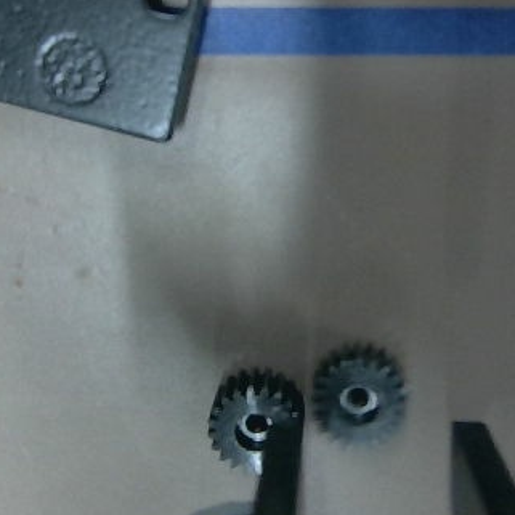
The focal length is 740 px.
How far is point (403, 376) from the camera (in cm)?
17.7
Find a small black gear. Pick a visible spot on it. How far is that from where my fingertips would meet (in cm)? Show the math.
Where the fingertips would meet: at (376, 468), depth: about 16.0 cm
Small black gear: at (358, 382), depth: about 17.2 cm
Ahead = object depth - fingertip depth = 17.2 - 16.0 = 1.2 cm
Right of the fingertips: about -0.3 cm
Down from the fingertips: about -1.6 cm
Distance = sqrt(ahead^2 + right^2 + down^2) = sqrt(1.2^2 + (-0.3)^2 + (-1.6)^2) = 2.0 cm
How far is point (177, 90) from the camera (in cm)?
15.4
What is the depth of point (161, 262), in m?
0.170
